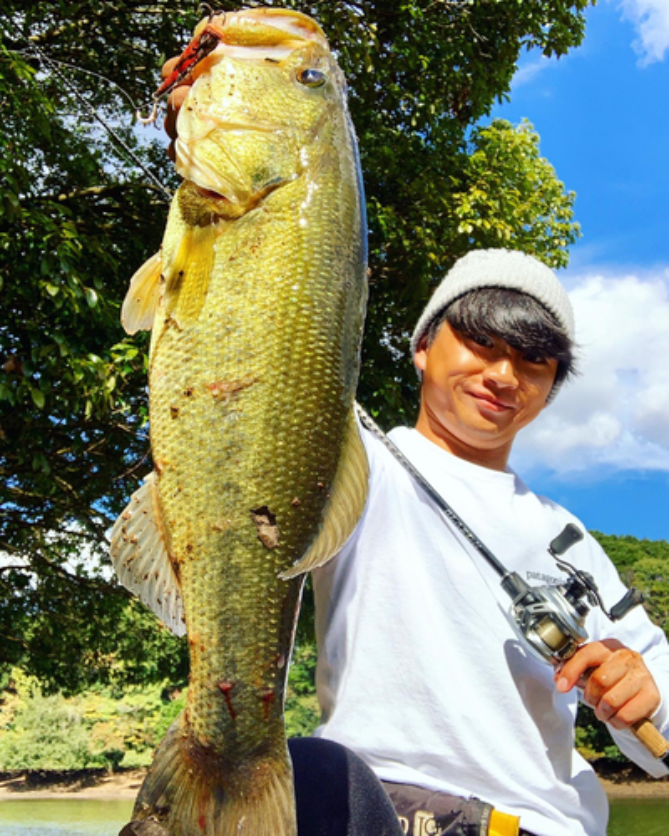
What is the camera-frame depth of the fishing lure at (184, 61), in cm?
64.3
